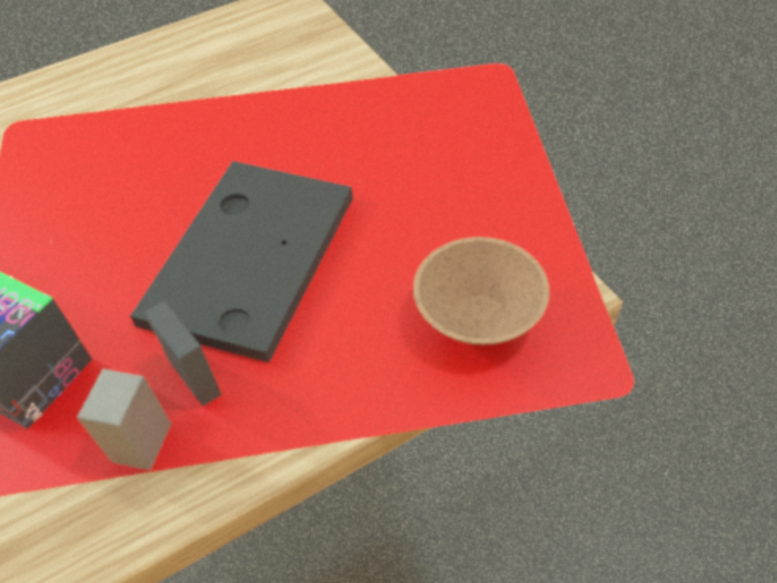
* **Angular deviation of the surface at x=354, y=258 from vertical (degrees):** 90°
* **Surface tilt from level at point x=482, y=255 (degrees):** 56°
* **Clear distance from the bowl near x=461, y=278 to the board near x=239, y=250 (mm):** 84 millimetres
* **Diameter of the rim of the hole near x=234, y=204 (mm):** 23 millimetres
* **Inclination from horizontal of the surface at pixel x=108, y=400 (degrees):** 0°
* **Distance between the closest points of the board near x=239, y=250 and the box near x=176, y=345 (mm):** 7 millimetres
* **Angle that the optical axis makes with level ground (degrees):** 51°
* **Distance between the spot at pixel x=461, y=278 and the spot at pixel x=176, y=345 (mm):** 202 millimetres
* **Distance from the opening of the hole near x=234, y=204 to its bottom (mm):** 5 millimetres
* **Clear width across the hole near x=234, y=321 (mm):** 22 millimetres
